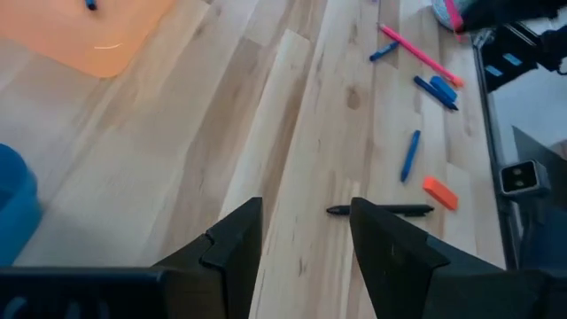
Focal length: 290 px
### The blue crayon at (x=392, y=45) and the orange bin at (x=91, y=39), which one is more close to the robot fingers?
The orange bin.

### Euclidean distance, fingertips → the orange eraser at (x=434, y=186) (centimetres)?
29.9 cm.

### How far would my fingertips travel in a straight line to get to the blue pen at (x=410, y=156) (centimetres)?
28.8 cm.

